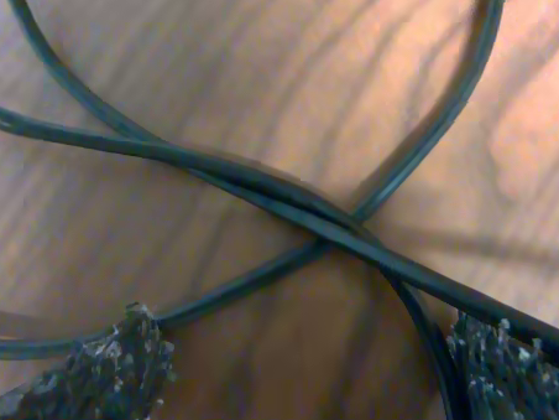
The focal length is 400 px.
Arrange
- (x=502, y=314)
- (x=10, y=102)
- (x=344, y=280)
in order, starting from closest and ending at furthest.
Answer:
(x=502, y=314), (x=344, y=280), (x=10, y=102)

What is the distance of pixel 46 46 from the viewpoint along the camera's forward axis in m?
0.125

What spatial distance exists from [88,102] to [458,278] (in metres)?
0.113

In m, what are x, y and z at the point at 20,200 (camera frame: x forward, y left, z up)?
(0.115, 0.072, 0.003)

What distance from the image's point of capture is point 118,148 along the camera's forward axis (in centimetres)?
11.4

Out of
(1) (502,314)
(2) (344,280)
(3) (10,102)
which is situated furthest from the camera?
(3) (10,102)

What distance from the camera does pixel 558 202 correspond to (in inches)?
3.99

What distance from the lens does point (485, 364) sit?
7.4 cm

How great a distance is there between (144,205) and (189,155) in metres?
0.018

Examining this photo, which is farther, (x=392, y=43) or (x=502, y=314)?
(x=392, y=43)

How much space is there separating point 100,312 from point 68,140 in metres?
0.049

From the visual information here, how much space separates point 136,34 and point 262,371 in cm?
10.5

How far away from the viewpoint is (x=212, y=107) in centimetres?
11.6

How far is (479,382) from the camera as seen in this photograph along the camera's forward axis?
0.238ft

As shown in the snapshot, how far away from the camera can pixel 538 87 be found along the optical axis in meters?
0.109

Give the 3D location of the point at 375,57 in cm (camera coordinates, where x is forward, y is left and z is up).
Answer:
(11.5, -2.8, 4.4)

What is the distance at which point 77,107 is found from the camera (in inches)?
4.72

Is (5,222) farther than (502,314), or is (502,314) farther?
(5,222)

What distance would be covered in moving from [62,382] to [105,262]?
0.140ft

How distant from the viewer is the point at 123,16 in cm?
12.6

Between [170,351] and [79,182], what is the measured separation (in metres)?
0.053

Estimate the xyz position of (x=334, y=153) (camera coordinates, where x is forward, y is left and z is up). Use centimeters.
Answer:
(11.0, -1.5, 1.6)
